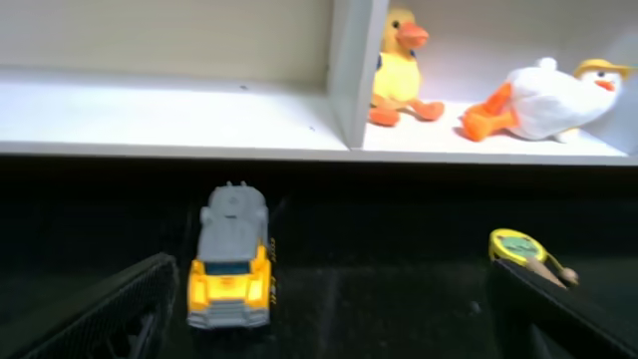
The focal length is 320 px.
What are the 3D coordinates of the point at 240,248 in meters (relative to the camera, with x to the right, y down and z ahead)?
(-0.050, 0.049, 0.229)

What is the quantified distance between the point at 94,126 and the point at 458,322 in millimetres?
367

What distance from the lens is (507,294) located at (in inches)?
3.38

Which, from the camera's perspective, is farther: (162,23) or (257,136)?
(162,23)

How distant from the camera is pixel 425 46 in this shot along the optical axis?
0.400m

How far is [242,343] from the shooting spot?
0.238 m

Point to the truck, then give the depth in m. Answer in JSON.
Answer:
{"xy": [231, 261], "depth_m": 0.225}

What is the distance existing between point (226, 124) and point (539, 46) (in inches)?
16.20

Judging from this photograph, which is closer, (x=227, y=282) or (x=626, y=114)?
(x=227, y=282)

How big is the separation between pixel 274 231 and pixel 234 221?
0.102 m

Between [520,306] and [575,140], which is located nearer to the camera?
[520,306]

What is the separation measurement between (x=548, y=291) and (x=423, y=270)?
0.826ft

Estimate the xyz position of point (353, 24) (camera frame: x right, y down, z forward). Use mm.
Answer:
(40, -150, 309)

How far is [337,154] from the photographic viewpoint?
12.05 inches

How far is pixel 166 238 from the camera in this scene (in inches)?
12.51

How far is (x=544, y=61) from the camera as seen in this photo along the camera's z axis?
35.4 cm

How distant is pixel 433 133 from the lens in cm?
35.3

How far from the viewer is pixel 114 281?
0.080m
